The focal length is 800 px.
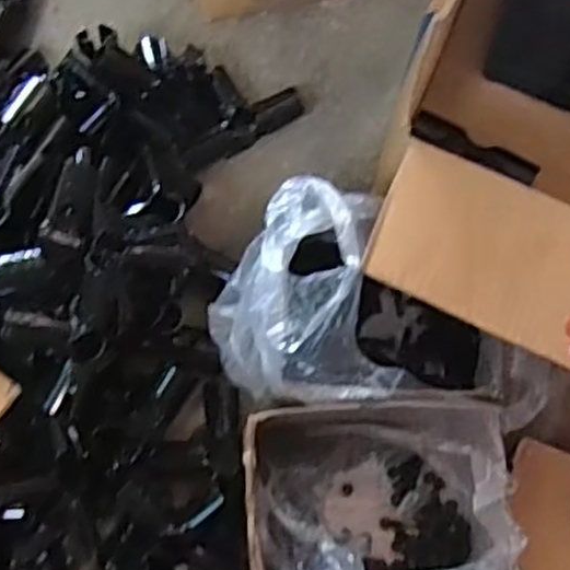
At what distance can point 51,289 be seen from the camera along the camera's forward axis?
604 mm

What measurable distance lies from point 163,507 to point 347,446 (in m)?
0.17

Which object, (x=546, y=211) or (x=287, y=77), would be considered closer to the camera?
(x=546, y=211)

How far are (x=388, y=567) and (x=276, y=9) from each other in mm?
564

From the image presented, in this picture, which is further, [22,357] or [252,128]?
[252,128]

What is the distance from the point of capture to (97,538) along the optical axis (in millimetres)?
655

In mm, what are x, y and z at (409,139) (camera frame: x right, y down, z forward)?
(102, -120, 669)

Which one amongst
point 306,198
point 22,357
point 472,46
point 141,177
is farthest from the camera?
point 472,46

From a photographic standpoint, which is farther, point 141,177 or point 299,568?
point 141,177

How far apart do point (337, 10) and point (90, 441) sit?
543 mm

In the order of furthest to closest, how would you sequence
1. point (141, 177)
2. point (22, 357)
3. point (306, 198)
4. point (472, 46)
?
point (472, 46) → point (141, 177) → point (306, 198) → point (22, 357)

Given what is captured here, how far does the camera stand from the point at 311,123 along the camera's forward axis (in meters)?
0.82

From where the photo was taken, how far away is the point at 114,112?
2.448 feet

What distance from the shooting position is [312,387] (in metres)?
0.65

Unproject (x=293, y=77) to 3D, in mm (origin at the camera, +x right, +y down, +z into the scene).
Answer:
(9, -219, 854)

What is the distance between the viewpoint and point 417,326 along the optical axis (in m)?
0.78

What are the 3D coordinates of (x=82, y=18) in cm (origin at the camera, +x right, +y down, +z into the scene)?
(-21.6, -28.5, 85.2)

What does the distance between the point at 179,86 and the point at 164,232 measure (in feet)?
0.56

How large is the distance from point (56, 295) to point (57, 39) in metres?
0.36

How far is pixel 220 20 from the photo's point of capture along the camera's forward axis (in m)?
0.86

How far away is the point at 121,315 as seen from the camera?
0.62m

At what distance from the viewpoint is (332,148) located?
0.81 metres

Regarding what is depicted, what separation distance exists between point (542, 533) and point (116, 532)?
38.2 cm
